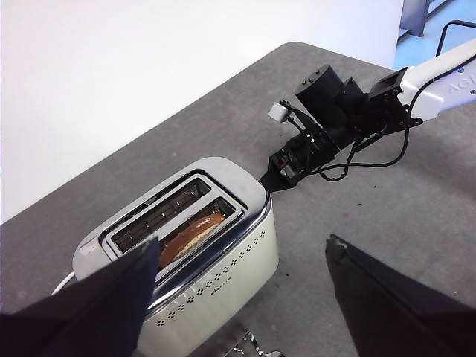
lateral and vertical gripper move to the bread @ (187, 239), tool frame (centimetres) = 7 to the left, 14 down
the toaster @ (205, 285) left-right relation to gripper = left
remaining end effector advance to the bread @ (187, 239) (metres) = 0.25
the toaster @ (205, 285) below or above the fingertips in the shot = below
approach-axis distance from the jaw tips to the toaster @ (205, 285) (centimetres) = 22
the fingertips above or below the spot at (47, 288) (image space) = above
